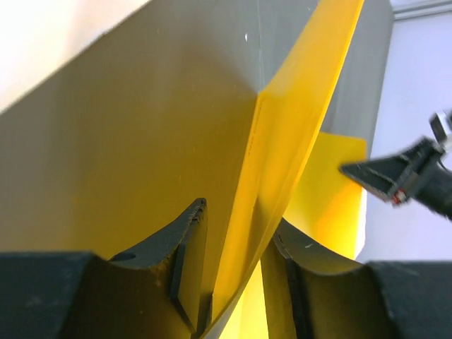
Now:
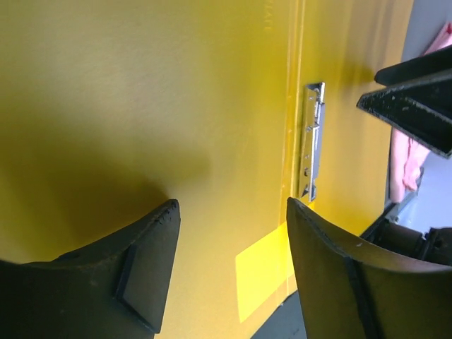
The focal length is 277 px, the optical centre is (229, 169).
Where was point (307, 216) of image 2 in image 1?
on the gripper
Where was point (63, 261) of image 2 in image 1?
on the gripper
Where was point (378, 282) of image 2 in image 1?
on the gripper
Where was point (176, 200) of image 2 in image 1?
on the gripper
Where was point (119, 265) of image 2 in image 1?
on the gripper
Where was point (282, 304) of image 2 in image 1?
out of view
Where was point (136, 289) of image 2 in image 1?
on the gripper
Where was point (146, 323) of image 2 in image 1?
on the gripper
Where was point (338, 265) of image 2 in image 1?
on the gripper
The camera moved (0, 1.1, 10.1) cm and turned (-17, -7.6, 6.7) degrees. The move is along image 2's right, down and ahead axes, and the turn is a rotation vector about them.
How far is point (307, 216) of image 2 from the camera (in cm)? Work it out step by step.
Same point in image 1: it moves with the camera, so can't triangulate
Depth by eye ≈ 11.3 cm
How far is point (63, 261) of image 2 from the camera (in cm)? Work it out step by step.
Same point in image 1: it moves with the camera, so can't triangulate
Depth by eye ≈ 6.9 cm
